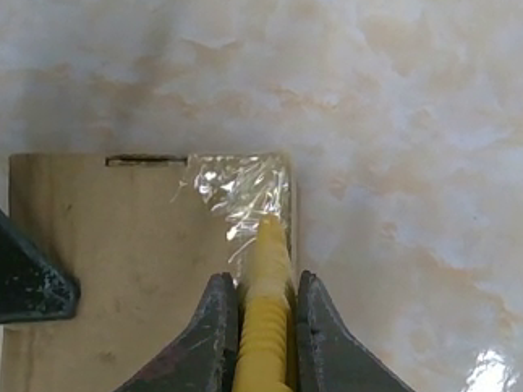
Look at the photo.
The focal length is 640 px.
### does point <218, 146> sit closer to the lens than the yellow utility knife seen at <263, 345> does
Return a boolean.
false

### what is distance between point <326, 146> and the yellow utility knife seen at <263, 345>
185mm

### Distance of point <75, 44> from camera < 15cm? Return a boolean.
false

